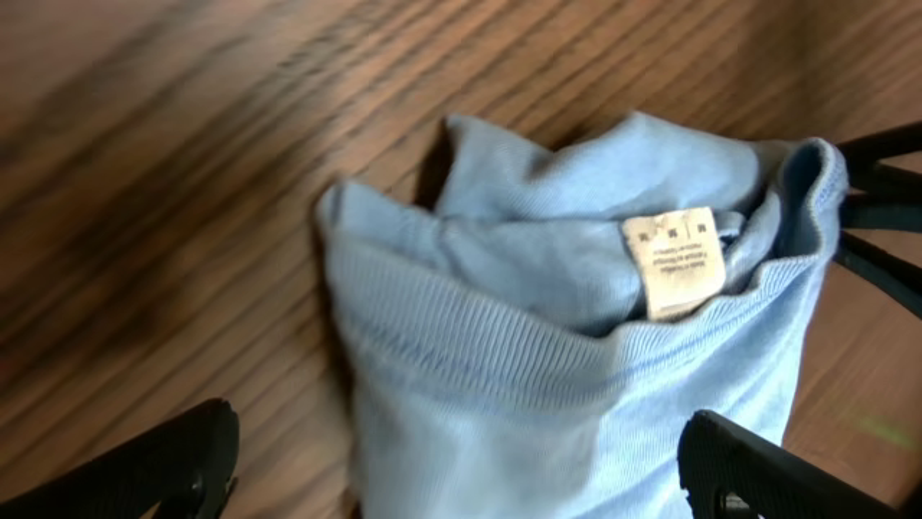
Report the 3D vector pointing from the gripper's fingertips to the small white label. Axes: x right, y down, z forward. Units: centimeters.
(5.8, -3.9, 3.0)

